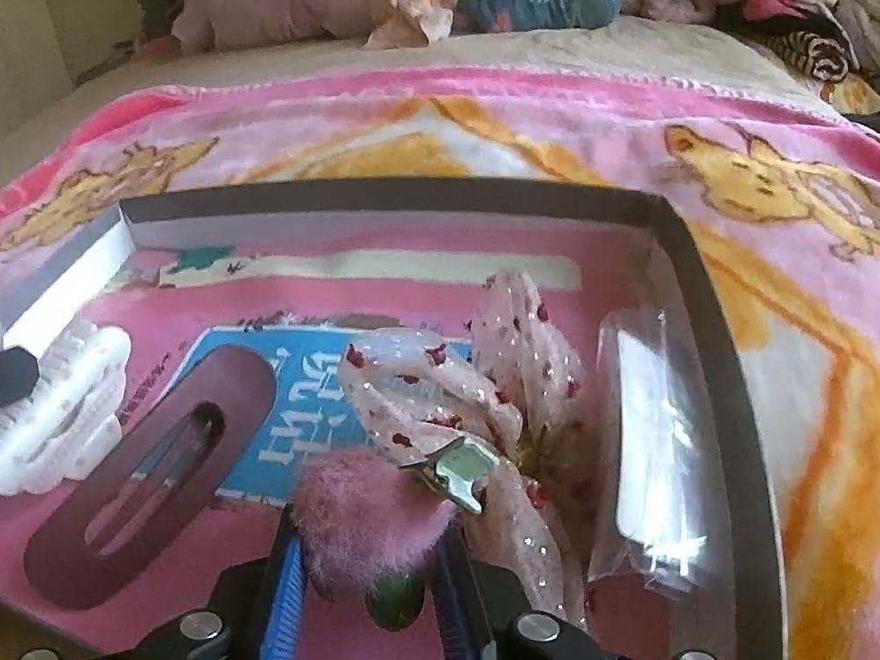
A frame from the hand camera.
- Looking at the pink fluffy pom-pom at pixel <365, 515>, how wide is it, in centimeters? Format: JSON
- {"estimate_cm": 3.1}
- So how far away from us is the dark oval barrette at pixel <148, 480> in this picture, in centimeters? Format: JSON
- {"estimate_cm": 15.8}
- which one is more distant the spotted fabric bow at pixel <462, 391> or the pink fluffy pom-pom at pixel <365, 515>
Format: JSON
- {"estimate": "spotted fabric bow"}
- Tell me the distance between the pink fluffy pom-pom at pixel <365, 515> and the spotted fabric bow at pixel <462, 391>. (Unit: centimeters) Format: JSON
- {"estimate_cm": 4.0}
